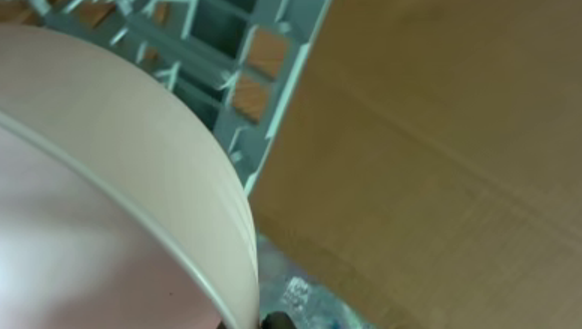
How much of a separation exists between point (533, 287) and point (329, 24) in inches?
12.67

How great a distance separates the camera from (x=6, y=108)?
6.4 cm

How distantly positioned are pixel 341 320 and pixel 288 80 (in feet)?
1.288

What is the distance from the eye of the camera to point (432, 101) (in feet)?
1.558

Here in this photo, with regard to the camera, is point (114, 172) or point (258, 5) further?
point (258, 5)

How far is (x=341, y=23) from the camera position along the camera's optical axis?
0.502 m

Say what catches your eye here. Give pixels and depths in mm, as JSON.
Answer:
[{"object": "bowl", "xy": [5, 221], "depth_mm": 141}]

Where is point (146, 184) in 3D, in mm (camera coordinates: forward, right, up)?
(74, -22, -3)

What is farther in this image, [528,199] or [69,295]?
[528,199]

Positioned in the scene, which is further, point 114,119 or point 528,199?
point 528,199

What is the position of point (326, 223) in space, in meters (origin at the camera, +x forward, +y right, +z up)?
(0.568, 0.039, -0.067)

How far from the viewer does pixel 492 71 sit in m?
0.443

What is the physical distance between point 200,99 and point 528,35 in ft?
0.937

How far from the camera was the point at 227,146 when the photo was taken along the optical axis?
0.331m

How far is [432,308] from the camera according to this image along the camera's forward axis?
0.526m

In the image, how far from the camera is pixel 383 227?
1.749 feet

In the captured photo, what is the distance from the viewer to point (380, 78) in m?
0.496
